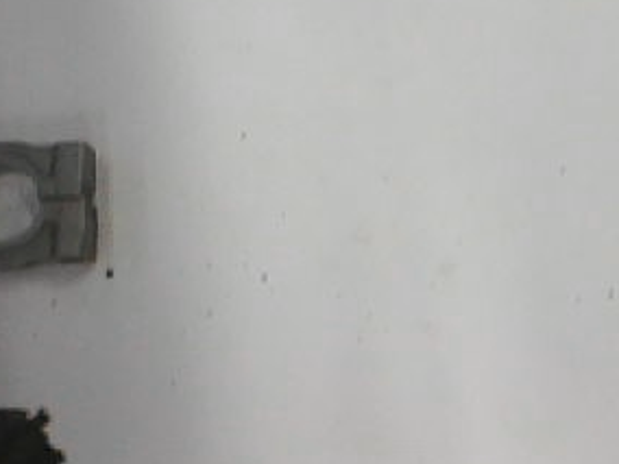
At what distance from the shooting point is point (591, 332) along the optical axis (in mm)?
311

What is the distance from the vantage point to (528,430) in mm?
306

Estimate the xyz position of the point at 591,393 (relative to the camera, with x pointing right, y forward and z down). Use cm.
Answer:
(8.2, 30.7, 4.7)

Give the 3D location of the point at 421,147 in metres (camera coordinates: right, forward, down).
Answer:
(0.035, 0.331, -0.027)

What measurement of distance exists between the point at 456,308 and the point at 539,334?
1.00 inches

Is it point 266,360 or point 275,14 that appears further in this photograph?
point 275,14

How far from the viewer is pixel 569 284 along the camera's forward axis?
1.033 ft

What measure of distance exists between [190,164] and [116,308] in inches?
1.98

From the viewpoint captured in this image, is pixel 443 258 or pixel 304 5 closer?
pixel 443 258

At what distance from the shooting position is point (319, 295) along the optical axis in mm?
324

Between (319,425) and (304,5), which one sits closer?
(319,425)

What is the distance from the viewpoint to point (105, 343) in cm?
32.8

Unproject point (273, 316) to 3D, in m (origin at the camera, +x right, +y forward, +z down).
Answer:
(-0.011, 0.324, 0.026)

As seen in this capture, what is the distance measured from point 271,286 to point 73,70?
0.098 m

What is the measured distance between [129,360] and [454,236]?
0.105m

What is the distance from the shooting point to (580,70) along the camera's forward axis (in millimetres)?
331

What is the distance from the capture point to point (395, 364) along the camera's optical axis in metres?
0.316

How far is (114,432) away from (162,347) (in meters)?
0.028

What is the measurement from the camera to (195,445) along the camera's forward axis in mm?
317

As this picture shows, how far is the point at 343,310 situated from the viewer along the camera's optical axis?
32.2 centimetres
